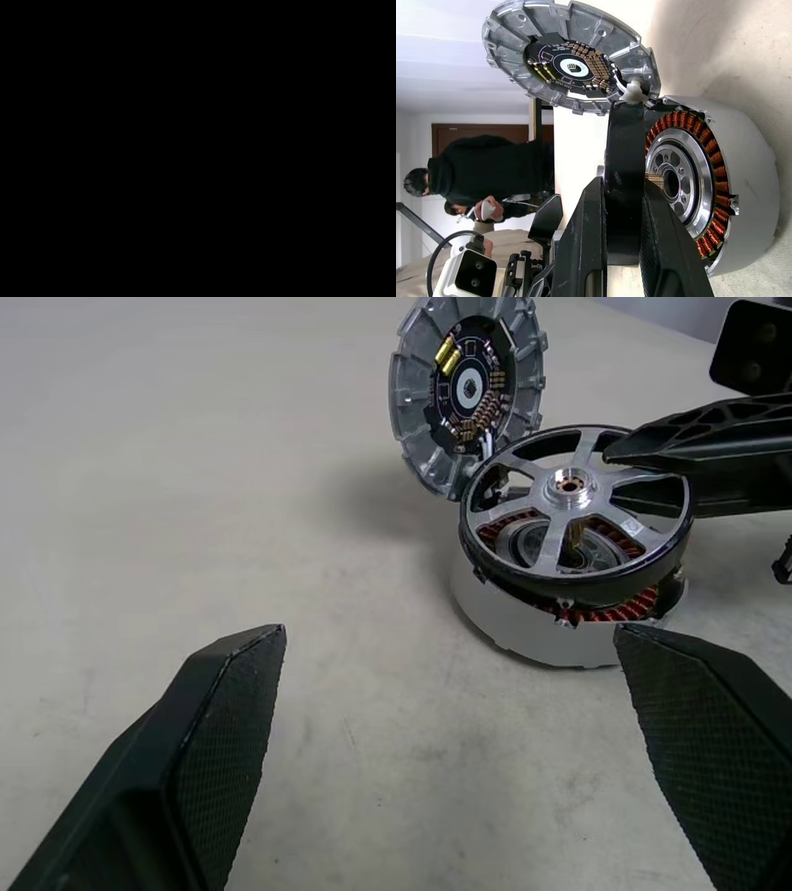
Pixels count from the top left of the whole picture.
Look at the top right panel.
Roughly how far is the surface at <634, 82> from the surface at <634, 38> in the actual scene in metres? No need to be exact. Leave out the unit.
0.03
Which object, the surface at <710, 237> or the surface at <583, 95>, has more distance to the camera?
surface at <583, 95>
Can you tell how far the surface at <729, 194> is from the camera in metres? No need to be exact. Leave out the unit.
0.09
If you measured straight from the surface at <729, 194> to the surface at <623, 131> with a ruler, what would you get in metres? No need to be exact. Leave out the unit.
0.05
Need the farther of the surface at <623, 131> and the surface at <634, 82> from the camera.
surface at <634, 82>
